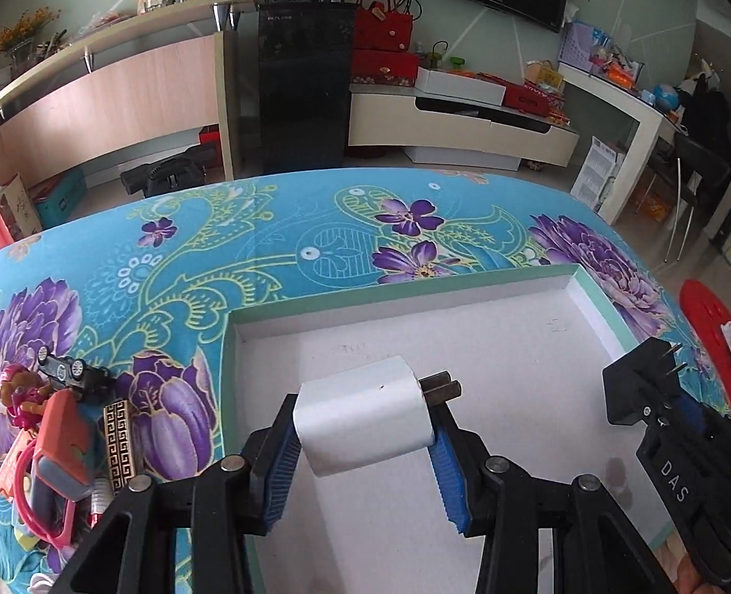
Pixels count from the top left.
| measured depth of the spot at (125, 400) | 6.3 in |
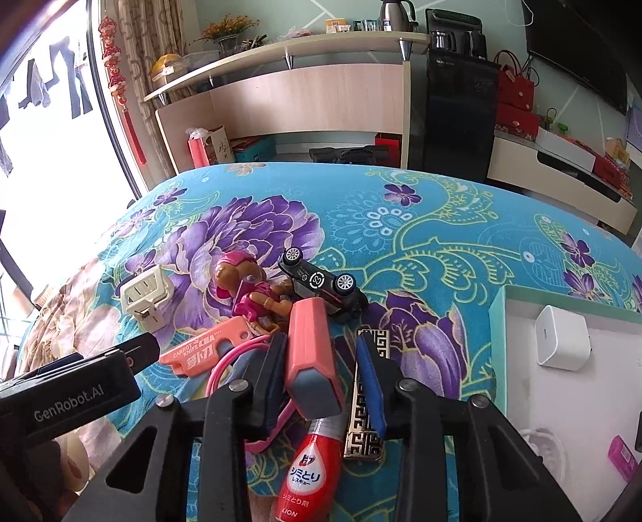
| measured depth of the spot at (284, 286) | 6.9 in |
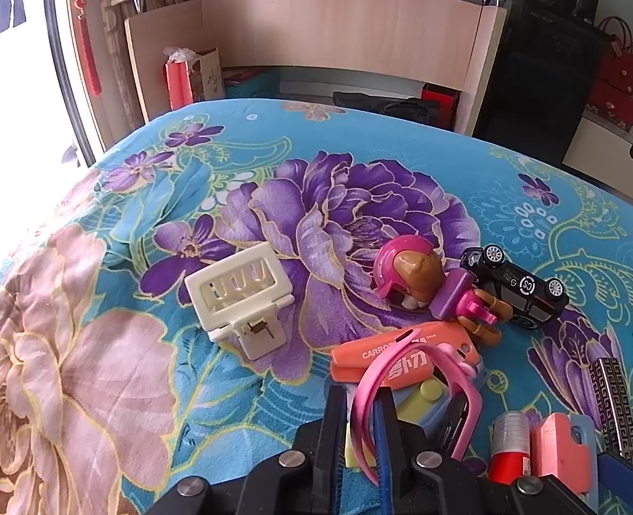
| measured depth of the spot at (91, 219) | 9.2 in |
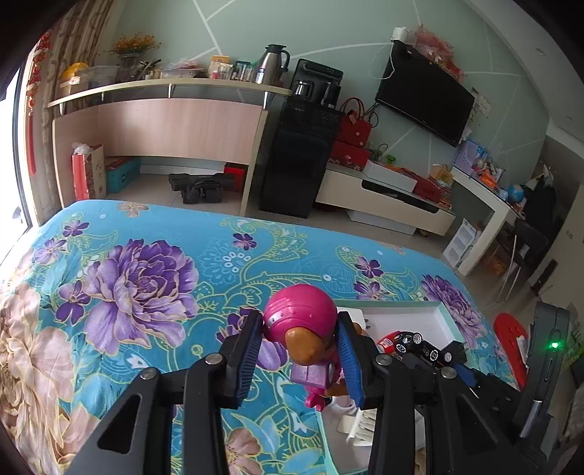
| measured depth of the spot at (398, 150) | 61.1 in |
